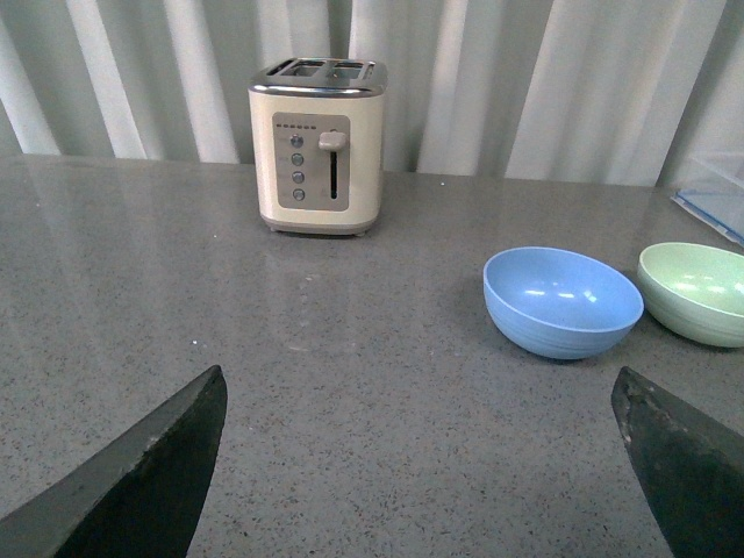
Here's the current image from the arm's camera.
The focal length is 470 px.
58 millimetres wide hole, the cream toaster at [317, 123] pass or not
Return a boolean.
false

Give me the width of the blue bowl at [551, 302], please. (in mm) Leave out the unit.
129

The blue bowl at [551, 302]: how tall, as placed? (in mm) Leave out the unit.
54

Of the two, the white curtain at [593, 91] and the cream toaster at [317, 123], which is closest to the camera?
cream toaster

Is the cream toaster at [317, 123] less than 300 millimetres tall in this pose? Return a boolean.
true

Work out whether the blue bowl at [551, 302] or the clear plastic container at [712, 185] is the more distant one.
clear plastic container

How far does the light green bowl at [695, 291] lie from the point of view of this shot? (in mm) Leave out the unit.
479

